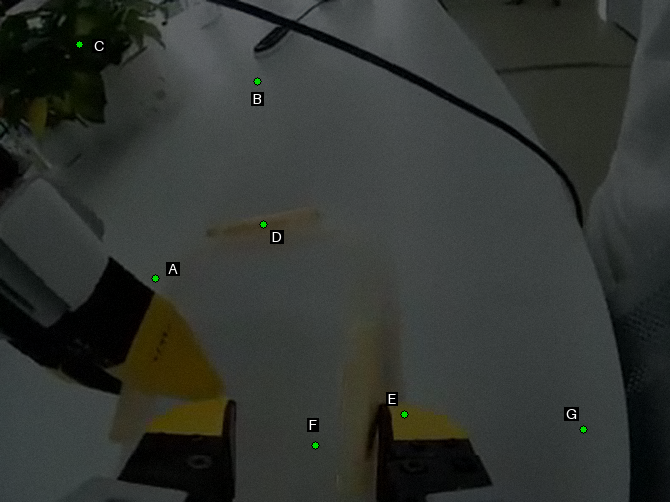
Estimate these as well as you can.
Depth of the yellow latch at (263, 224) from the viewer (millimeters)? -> 280
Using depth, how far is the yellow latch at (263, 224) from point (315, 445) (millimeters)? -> 174
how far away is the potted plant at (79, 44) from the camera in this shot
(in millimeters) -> 359
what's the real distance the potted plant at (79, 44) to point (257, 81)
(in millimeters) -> 293
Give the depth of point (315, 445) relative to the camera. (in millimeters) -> 167
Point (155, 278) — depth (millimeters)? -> 286
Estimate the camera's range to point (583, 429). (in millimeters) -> 131
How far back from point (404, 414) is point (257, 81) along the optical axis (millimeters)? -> 357
